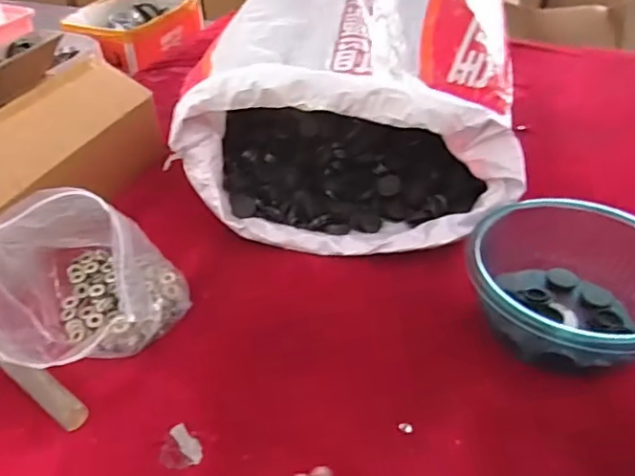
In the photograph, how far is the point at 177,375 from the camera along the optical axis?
0.584 m

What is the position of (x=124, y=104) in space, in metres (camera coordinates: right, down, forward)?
(-0.296, -0.205, 0.829)

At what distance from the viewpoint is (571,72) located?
106.7cm

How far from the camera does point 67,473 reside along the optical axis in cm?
50.2

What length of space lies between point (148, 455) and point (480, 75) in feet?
2.250

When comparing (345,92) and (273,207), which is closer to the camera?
(345,92)

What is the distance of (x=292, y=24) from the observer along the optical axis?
0.799 metres

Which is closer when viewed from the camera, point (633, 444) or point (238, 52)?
point (633, 444)

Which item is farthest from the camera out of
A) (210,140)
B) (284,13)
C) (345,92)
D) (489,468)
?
(284,13)

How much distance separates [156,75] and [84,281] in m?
0.701

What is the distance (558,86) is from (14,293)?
96.1 centimetres

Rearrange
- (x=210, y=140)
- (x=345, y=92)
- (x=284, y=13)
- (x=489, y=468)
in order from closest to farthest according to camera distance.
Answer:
(x=489, y=468) → (x=345, y=92) → (x=210, y=140) → (x=284, y=13)

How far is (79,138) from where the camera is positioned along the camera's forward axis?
77.2 cm

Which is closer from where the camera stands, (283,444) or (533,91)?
(283,444)

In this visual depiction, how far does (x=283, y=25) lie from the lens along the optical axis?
80.4cm

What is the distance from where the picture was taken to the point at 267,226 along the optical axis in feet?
2.482

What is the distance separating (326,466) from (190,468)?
130mm

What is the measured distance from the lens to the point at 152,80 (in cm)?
123.4

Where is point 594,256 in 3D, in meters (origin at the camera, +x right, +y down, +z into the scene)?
(0.313, 0.022, 0.690)

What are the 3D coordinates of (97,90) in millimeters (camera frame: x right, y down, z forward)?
(-339, -227, 825)

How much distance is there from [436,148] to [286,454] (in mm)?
474

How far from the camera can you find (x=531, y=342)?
0.588m

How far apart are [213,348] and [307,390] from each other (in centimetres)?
11.4
